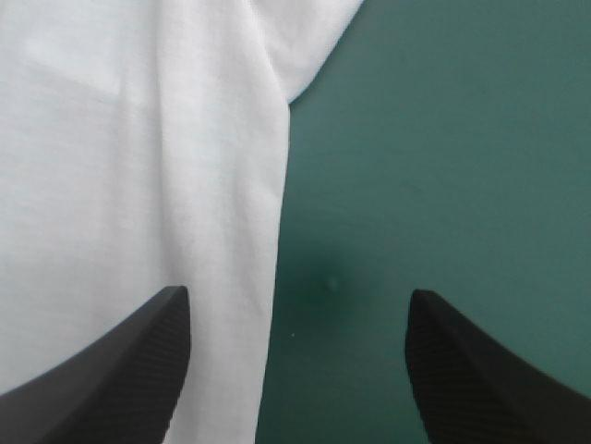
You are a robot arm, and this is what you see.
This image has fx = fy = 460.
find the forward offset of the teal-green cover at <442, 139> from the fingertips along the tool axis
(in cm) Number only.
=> 8.2
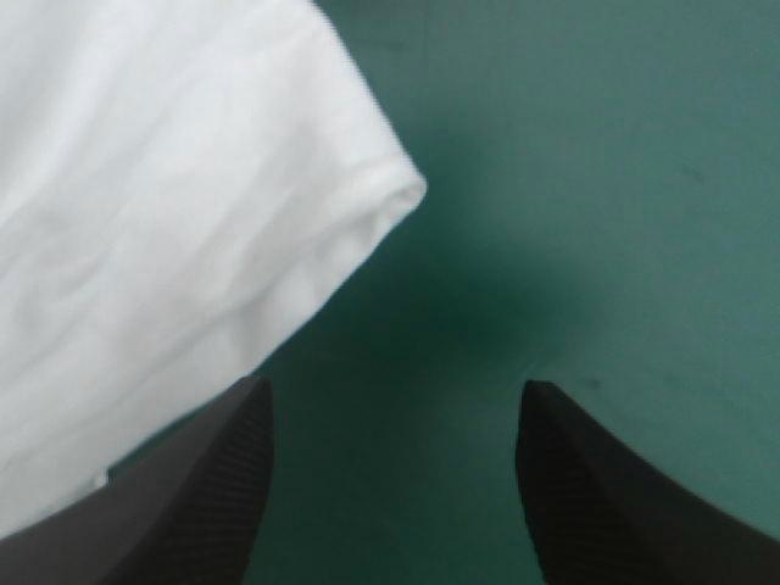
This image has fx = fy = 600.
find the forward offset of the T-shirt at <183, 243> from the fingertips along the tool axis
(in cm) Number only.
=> 3.7
